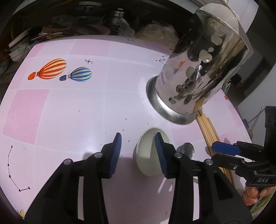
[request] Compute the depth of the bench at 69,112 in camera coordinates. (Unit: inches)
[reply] Somewhere near 5 inches.
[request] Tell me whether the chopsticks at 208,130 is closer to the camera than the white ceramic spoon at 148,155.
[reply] no
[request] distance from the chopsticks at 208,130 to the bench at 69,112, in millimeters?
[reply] My estimate is 257 millimeters.
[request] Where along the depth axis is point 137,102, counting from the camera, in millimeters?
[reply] 174 millimeters or so.
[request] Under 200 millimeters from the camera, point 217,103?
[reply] no
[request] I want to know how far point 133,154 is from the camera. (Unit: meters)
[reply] Depth: 0.13 meters.
